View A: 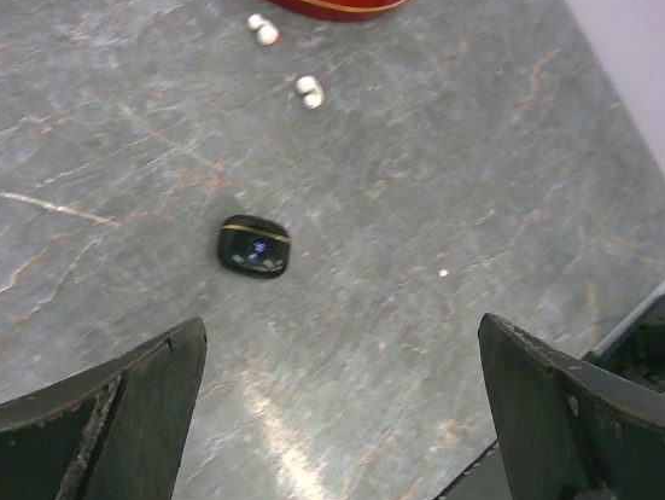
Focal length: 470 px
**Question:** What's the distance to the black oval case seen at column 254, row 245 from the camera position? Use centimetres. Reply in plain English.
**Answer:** Close to 33.8 cm.

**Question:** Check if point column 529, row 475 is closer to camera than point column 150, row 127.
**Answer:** Yep

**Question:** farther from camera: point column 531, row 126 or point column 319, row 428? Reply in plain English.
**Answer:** The more distant is point column 531, row 126.

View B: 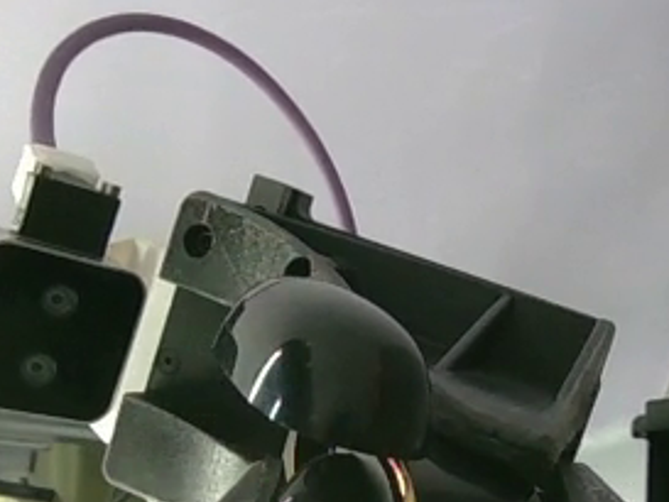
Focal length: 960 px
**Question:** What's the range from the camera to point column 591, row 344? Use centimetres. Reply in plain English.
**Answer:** The camera is 19.4 cm from point column 591, row 344.

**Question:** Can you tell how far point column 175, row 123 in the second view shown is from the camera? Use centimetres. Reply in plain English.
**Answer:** Roughly 69.6 cm from the viewpoint.

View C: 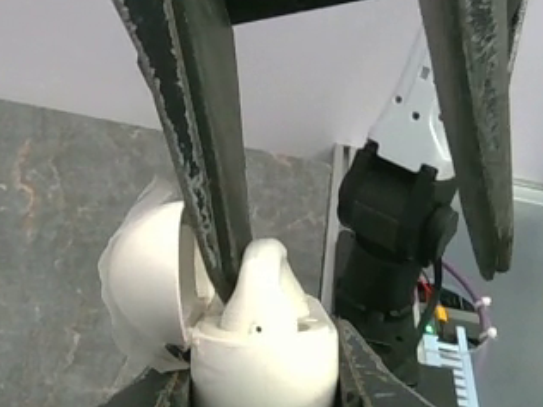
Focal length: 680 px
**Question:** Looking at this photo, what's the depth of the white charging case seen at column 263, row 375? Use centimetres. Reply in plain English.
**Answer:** Looks like 9.7 cm.

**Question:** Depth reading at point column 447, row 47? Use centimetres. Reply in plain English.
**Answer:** Close to 11.6 cm.

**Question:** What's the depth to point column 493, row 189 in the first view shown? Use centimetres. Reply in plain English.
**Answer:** Maybe 50.0 cm.

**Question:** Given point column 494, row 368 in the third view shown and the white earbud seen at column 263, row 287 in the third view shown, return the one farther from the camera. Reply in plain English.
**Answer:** point column 494, row 368 in the third view shown

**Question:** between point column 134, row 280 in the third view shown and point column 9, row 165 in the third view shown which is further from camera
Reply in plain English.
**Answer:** Point column 9, row 165 in the third view shown, I'd say.

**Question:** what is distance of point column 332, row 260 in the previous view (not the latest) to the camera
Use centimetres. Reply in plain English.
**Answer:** Depth: 21.0 cm.

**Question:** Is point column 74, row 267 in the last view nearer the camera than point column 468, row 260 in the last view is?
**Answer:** Yep

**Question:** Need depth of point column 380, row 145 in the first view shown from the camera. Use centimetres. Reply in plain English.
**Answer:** Close to 45.0 cm.

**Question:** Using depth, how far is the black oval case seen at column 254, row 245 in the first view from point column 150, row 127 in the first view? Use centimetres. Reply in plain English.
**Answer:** 12.1 cm

